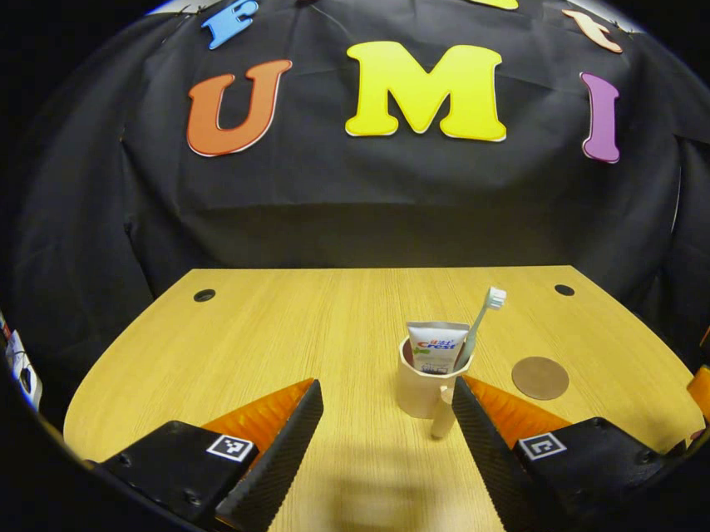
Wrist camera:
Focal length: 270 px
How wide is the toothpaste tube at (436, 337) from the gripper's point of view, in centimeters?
I'd say 4.1 centimeters.
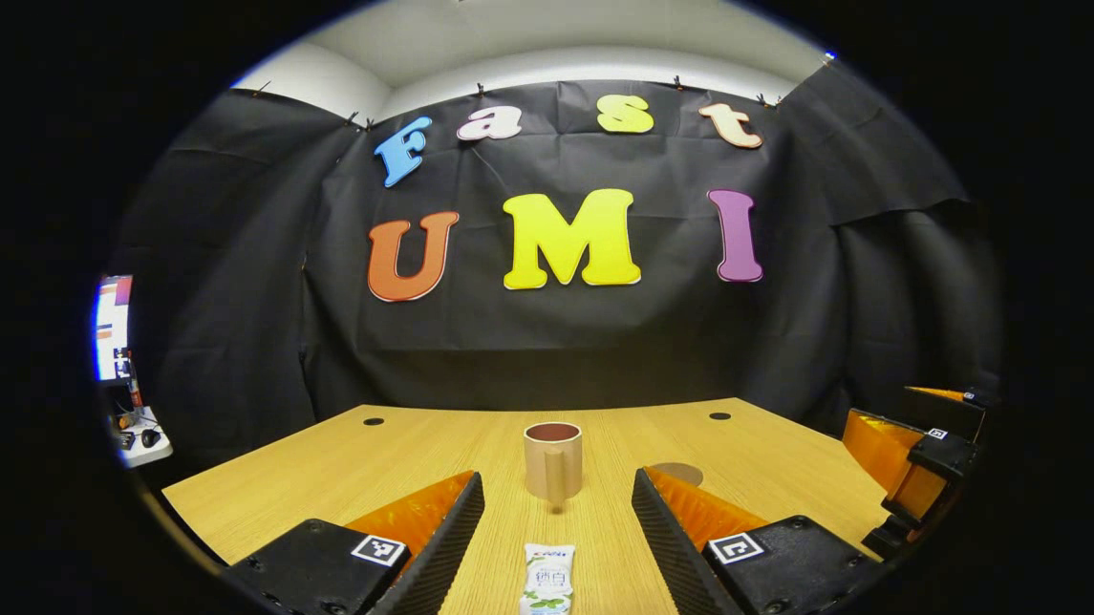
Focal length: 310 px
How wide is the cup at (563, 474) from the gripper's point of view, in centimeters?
I'd say 6.3 centimeters.
